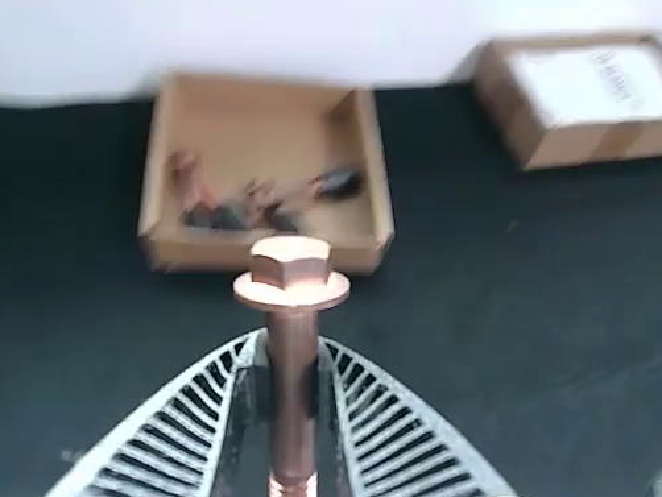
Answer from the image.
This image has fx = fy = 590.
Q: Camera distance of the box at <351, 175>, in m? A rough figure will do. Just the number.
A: 0.54
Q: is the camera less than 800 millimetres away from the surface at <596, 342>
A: yes
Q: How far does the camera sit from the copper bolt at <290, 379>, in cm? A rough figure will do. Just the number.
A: 13
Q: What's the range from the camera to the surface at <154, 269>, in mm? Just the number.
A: 475
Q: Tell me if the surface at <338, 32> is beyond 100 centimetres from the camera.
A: no
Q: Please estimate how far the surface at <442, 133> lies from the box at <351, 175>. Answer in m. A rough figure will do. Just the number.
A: 0.15
